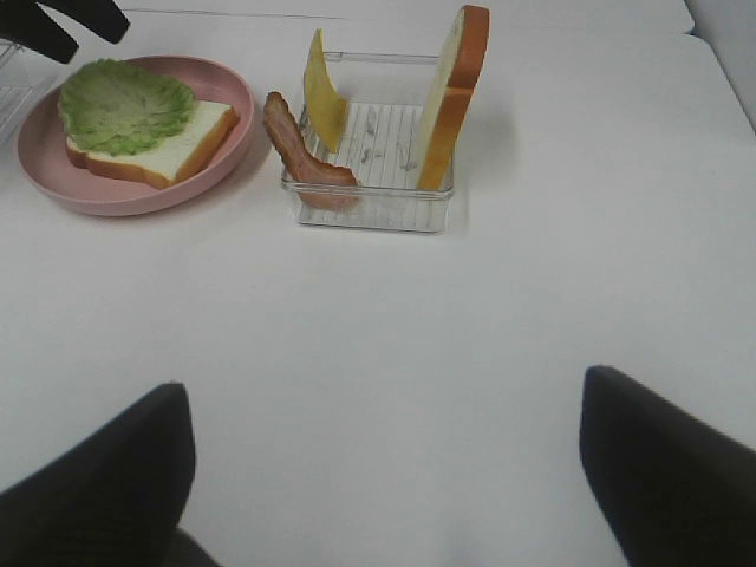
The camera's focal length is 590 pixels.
Operator: Where does the white bread slice @ [182, 154] sit laterally compared with the fingertips? Measure in cm.
Robot: 15.8 left
Operator: left or right of the gripper, the bacon strip @ [305, 168]?
Robot: left
Operator: Is the gripper going to be short of the white bread slice @ [182, 154] even after moving 27 centimeters in the direction it points?
Robot: yep
Operator: How much approach distance remains between the fingertips and the bacon strip @ [305, 168]? Measure in cm.
Robot: 35.5
